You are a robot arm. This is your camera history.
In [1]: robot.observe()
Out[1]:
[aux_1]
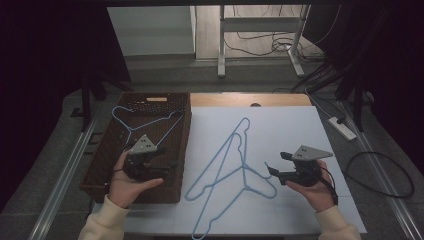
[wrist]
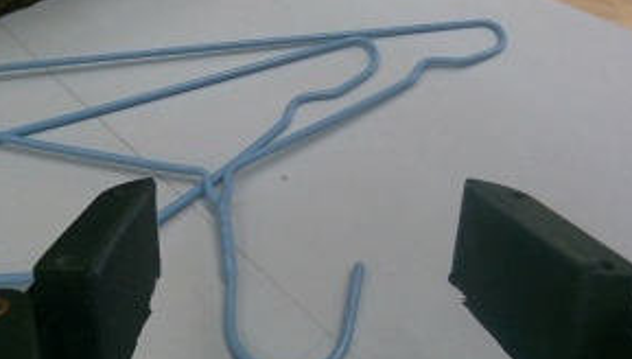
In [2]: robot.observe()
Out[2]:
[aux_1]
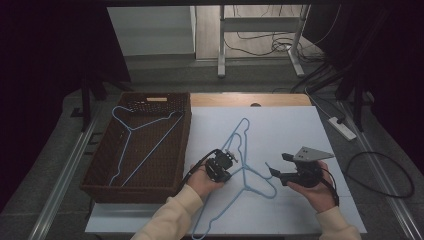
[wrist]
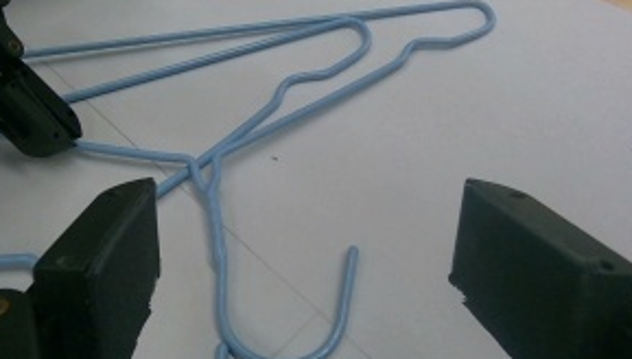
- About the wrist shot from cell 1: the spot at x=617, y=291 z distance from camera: 3in
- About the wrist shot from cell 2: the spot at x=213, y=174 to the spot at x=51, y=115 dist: 3in
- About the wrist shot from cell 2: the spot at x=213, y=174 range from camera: 8in
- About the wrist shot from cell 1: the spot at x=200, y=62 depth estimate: 11in
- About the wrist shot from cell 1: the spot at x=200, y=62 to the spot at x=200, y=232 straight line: 5in
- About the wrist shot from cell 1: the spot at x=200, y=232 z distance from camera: 8in
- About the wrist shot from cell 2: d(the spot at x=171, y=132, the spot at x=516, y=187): 7in
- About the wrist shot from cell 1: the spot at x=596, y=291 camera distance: 3in
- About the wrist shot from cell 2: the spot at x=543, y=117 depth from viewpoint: 10in
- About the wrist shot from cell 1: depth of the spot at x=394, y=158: 10in
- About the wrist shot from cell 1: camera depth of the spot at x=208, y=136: 10in
